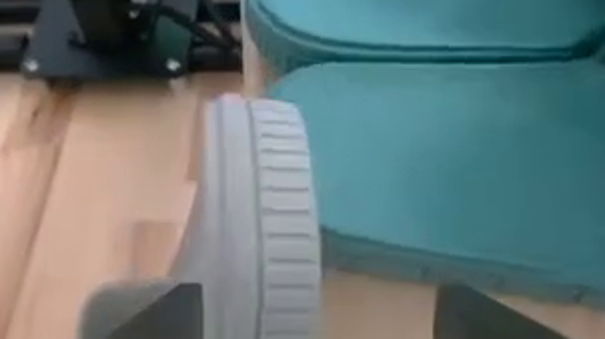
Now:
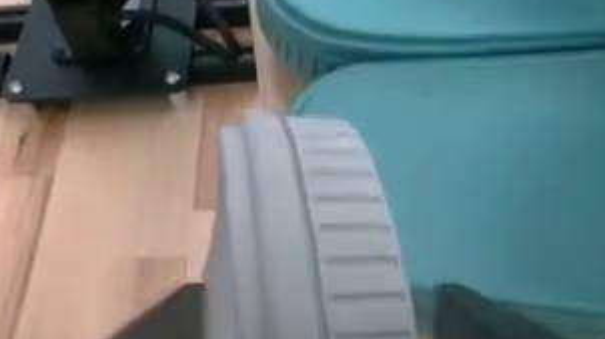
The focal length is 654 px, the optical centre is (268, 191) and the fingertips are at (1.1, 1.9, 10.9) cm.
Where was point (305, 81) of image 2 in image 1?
[278, 75]
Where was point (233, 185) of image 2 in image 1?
[209, 158]
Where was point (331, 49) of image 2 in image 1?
[301, 49]
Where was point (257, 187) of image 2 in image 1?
[223, 156]
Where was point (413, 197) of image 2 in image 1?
[354, 170]
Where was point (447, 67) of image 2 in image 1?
[392, 69]
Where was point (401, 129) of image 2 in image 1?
[350, 116]
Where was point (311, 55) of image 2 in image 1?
[285, 54]
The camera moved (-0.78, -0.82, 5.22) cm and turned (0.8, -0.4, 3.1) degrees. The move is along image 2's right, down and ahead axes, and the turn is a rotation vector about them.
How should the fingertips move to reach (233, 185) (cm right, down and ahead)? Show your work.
In image 1: (209, 158)
Lens distortion: small
Without the rotation = (209, 158) rotated by (-0.8, 0.4, -3.1) degrees = (212, 170)
Parallax in x = 212 - 233 = -21 px
Pixels from centre = 212 - 268 = -56 px
Depth = (focal length × move right - pixels from centre × move ahead) / parallax = (654 × (-0.78) - (-56) × 5.22) / (-21) = (-510.12 - (-292.32)) / (-21) = -217.8 / (-21) = 10.4 cm
Right of the camera = (x - centre x) × depth / focal length = (233 - 268) × 10.4 / 654 = -0.6 cm
Down from the camera = (y - centre y) × depth / focal length = (185 - 191) × 10.4 / 654 = -0.1 cm
From the fingertips = (right, down, depth) - fingertips = (-0.6, -0.1, 10.4) - (1.1, 1.9, 10.9) = (-1.7, -2.0, -0.5) cm
Between the fingers? no
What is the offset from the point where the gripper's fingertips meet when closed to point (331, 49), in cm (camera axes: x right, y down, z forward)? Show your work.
In image 1: (301, 49)
Lens distortion: small
Without the rotation = (301, 49) rotated by (-0.8, 0.4, -3.1) degrees = (298, 57)
Parallax in x = 298 - 331 = -33 px
Pixels from centre = 298 - 268 = 30 px
Depth = (focal length × move right - pixels from centre × move ahead) / parallax = (654 × (-0.78) - 30 × 5.22) / (-33) = (-510.12 - 156.6) / (-33) = -666.72 / (-33) = 20.2 cm
Right of the camera = (x - centre x) × depth / focal length = (331 - 268) × 20.2 / 654 = 1.9 cm
Down from the camera = (y - centre y) × depth / focal length = (49 - 191) × 20.2 / 654 = -4.4 cm
From the fingertips = (right, down, depth) - fingertips = (1.9, -4.4, 20.2) - (1.1, 1.9, 10.9) = (0.8, -6.3, 9.3) cm
Between the fingers? no
